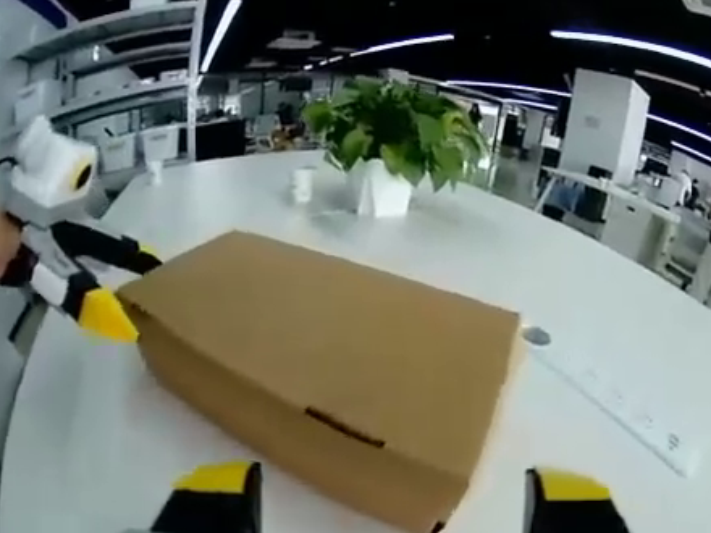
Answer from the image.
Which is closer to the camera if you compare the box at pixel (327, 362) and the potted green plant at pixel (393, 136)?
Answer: The box is the nearer one.
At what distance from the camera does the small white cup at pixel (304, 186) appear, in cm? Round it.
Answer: It's roughly 79 cm from the lens.
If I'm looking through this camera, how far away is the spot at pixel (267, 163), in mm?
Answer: The spot at pixel (267, 163) sits about 1323 mm away.
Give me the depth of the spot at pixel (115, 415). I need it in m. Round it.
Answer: 0.22 m, roughly.
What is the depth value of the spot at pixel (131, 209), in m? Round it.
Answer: 0.78 m from the camera.
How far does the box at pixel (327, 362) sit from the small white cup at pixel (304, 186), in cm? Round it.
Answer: Around 67 cm.
